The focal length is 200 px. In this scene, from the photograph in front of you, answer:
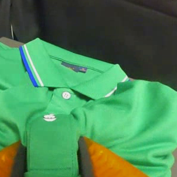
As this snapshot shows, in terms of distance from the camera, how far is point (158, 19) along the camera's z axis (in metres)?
0.73

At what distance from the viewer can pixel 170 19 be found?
71.4 centimetres

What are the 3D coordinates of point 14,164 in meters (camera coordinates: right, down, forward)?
(-0.042, 0.054, 0.103)

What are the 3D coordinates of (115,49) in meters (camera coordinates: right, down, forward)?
(0.132, -0.203, 0.892)

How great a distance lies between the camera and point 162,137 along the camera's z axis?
156 mm

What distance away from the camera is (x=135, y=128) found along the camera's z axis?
0.533 feet

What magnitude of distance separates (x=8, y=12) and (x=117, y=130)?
1.00 meters

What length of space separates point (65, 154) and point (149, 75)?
84.9 centimetres

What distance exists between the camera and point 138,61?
88.2cm

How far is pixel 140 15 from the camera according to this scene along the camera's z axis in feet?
2.47

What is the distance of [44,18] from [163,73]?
0.67m

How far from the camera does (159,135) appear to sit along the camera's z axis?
15.7 centimetres

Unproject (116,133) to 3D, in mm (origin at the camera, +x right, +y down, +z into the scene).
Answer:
(24, 42, 156)

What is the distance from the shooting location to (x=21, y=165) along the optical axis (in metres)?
0.10

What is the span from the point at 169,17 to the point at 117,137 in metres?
0.74

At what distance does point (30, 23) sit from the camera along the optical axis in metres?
0.98
